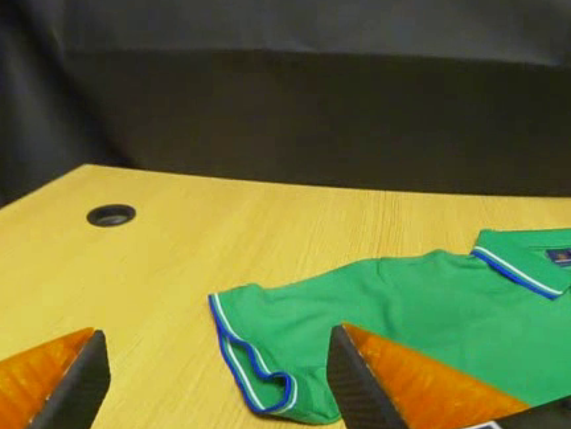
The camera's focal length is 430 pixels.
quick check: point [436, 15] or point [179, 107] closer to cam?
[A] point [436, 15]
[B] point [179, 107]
A
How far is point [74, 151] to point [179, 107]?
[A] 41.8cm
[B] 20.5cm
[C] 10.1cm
B
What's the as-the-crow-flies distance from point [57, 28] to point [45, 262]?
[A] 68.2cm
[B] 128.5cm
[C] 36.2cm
C
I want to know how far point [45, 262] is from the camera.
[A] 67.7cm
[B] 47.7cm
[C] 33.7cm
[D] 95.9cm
C
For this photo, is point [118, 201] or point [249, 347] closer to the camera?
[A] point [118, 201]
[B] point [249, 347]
B
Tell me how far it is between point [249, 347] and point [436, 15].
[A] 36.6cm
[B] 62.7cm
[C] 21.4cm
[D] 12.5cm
A
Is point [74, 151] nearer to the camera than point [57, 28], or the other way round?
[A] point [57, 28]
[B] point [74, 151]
A
